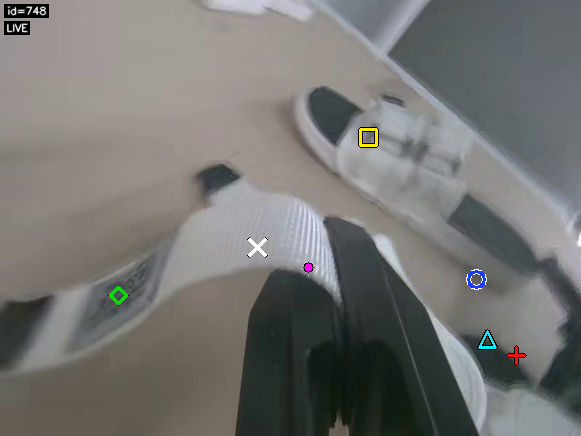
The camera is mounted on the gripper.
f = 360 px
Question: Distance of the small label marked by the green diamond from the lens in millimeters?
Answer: Approx. 104 mm

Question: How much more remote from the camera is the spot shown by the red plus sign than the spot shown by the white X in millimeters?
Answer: Approx. 177 mm

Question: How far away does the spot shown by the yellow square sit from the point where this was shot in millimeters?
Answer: Approx. 261 mm

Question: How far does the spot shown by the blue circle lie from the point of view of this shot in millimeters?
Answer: Approx. 286 mm

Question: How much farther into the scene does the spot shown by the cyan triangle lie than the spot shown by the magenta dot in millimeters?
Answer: Approx. 172 mm

